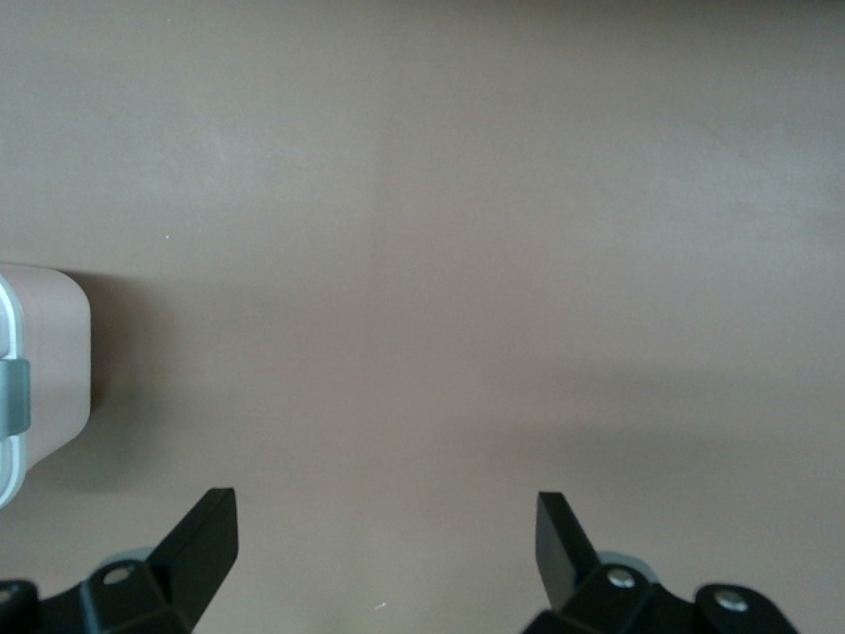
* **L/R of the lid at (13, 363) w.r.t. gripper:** left
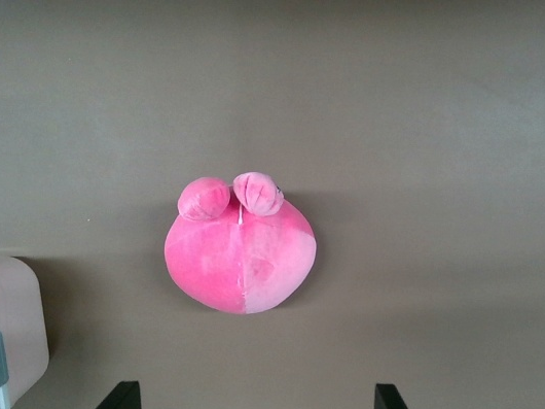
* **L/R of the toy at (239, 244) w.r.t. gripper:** left
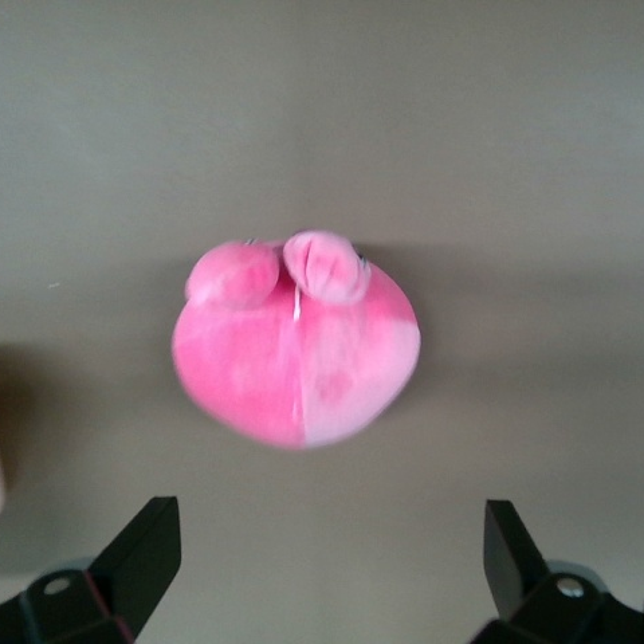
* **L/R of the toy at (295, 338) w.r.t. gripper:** left
